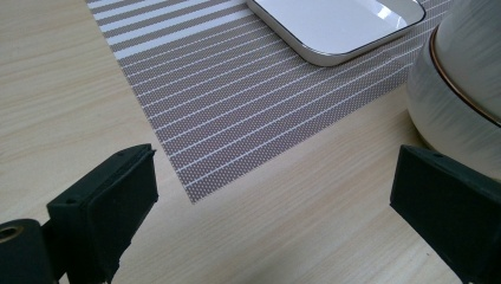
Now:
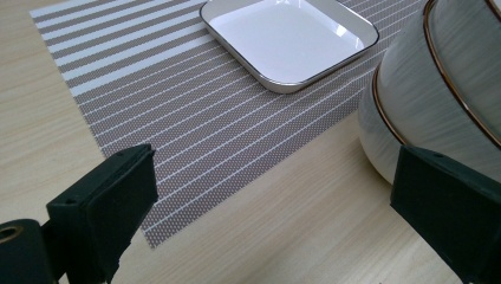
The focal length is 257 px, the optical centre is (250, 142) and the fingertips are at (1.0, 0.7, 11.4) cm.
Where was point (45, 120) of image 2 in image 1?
[91, 79]
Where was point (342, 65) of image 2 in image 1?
[384, 42]
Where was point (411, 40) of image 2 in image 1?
out of view
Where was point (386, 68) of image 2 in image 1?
[446, 28]
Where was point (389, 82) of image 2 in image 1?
[451, 40]
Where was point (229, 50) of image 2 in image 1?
[270, 22]
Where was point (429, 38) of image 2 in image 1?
out of view
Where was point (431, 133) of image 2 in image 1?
[496, 88]
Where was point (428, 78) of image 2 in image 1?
[497, 30]
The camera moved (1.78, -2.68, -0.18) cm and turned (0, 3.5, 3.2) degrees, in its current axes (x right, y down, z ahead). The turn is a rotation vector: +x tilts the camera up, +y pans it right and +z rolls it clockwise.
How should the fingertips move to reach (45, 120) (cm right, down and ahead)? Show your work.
In image 1: (91, 79)
Lens distortion: small
Without the rotation = (91, 79) rotated by (0, -3.5, -3.2) degrees = (65, 86)
Disparity in y = 86 - 120 = -34 px
Pixels from centre = 86 - 142 = -56 px
Depth = (focal length · move down - pixels from centre · move ahead) / disparity = (257 · (-2.68) - (-56) · (-0.18)) / (-34) = (-688.76 - 10.08) / (-34) = -698.84 / (-34) = 20.6 cm
Right of the camera ≈ -16.6 cm
Down from the camera ≈ -1.8 cm
From the fingertips = (right, down, depth) - fingertips = (-16.6, -1.8, 20.6) - (1.0, 0.7, 11.4) = (-17.6, -2.5, 9.2) cm
Would the fingertips close on that exact spot? no
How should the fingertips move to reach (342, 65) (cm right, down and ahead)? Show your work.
In image 1: (384, 42)
Lens distortion: small
Without the rotation = (384, 42) rotated by (0, -3.5, -3.2) degrees = (359, 38)
Disparity in y = 38 - 65 = -27 px
Pixels from centre = 38 - 142 = -104 px
Depth = (focal length · move down - pixels from centre · move ahead) / disparity = (257 · (-2.68) - (-104) · (-0.18)) / (-27) = (-688.76 - 18.72) / (-27) = -707.48 / (-27) = 26.2 cm
Right of the camera = (x - centre x) · depth / focal length = (342 - 250) · 26.2 / 257 = 9.4 cm
Down from the camera = (y - centre y) · depth / focal length = (65 - 142) · 26.2 / 257 = -7.8 cm
From the fingertips = (right, down, depth) - fingertips = (9.4, -7.8, 26.2) - (1.0, 0.7, 11.4) = (8.4, -8.5, 14.8) cm
Would the fingertips close on that exact spot? no
